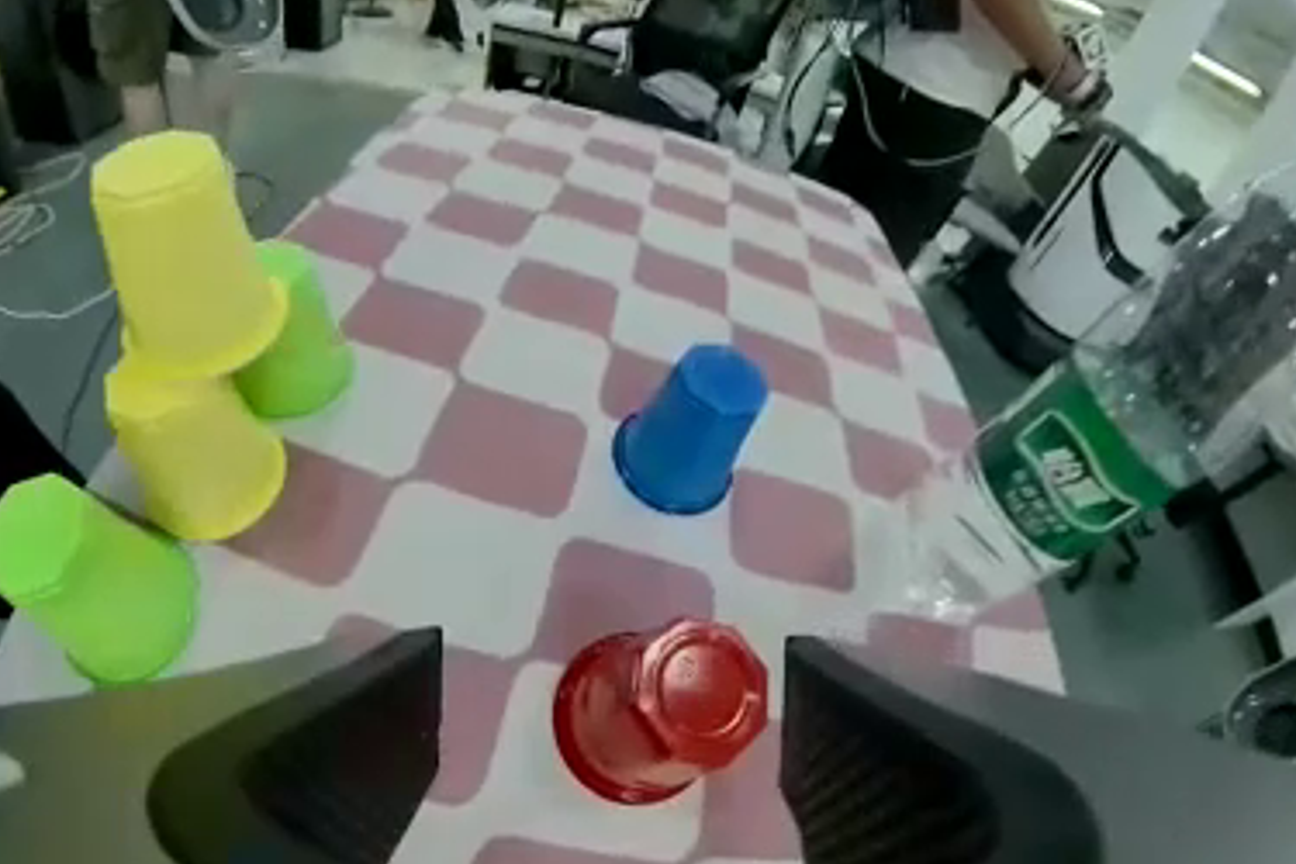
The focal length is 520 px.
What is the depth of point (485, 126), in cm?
52.8
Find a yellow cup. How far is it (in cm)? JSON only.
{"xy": [205, 312], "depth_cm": 16.2}
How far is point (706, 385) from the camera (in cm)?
23.1
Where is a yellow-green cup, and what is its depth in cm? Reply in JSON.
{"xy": [305, 374], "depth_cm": 24.8}
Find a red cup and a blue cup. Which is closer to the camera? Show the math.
Red cup: pixel (651, 710), depth ≈ 13.6 cm
Blue cup: pixel (679, 447), depth ≈ 24.4 cm
Depths: 13.6 < 24.4
Closer: red cup
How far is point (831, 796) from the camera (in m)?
0.065
